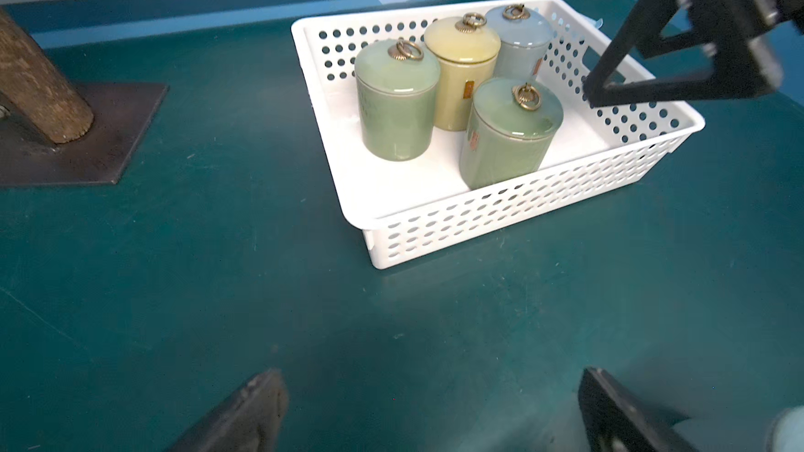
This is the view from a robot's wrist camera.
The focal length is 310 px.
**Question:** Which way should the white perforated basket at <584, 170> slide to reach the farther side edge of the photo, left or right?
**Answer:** Left.

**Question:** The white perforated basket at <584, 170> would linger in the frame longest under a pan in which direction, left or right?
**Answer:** Right.

